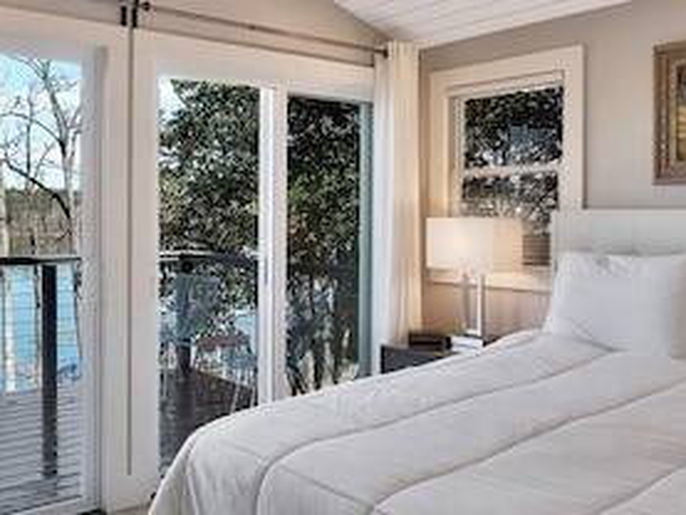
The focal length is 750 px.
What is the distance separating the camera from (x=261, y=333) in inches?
159

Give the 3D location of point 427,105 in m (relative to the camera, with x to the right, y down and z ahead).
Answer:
(0.48, -0.91, 4.46)

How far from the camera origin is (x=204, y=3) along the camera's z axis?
11.4ft

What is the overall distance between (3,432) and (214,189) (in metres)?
1.52

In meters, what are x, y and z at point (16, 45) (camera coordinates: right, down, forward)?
(-1.35, -0.88, 2.95)

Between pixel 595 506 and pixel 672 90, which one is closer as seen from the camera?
pixel 595 506

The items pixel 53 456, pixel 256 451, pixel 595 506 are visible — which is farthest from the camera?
pixel 53 456

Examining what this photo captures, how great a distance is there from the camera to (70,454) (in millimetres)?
3390

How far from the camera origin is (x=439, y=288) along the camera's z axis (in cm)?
447

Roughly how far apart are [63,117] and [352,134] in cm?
178

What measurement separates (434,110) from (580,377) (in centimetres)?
217

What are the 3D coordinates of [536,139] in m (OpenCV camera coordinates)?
(1.00, -0.63, 4.05)

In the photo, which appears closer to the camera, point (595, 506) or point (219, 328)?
point (595, 506)

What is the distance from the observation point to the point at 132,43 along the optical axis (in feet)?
10.6

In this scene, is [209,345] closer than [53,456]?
No

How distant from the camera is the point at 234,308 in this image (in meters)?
4.01

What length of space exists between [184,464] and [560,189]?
8.38ft

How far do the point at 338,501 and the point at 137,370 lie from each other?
191cm

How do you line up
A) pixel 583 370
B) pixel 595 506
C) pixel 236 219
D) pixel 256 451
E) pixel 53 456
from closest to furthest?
pixel 595 506
pixel 256 451
pixel 583 370
pixel 53 456
pixel 236 219

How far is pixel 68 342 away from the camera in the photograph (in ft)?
10.8

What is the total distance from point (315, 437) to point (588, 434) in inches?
27.9

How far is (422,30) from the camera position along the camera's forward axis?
13.8ft

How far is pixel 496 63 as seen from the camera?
4.11 m
